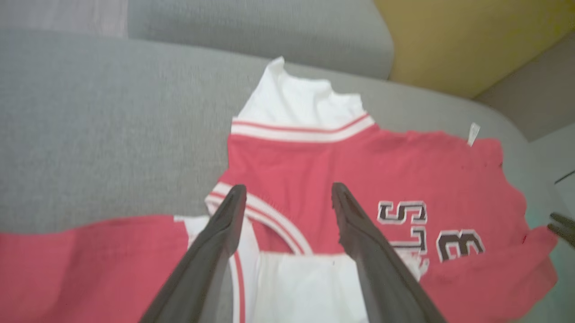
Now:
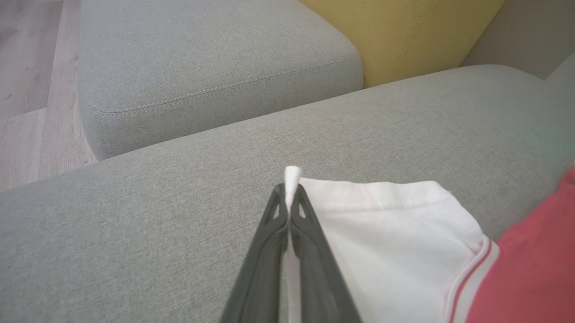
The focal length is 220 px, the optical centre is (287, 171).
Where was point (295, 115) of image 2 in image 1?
[332, 75]
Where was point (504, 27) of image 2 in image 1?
[519, 83]
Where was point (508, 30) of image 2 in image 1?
[521, 87]
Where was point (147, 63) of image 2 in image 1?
out of view
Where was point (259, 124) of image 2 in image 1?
[302, 69]
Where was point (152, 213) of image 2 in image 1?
[206, 96]
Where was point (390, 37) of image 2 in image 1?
[426, 49]
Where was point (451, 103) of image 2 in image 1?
[452, 120]
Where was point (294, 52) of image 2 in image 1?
[344, 24]
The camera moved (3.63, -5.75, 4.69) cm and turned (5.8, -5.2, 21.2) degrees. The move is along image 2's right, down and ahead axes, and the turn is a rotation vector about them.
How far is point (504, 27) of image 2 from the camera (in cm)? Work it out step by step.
Same point in image 1: (519, 83)
Lens distortion: too large to triangulate
Estimated depth ≈ 50.8 cm
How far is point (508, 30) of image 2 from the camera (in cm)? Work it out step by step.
Same point in image 1: (521, 87)
Lens distortion: too large to triangulate
Estimated depth ≈ 50.4 cm
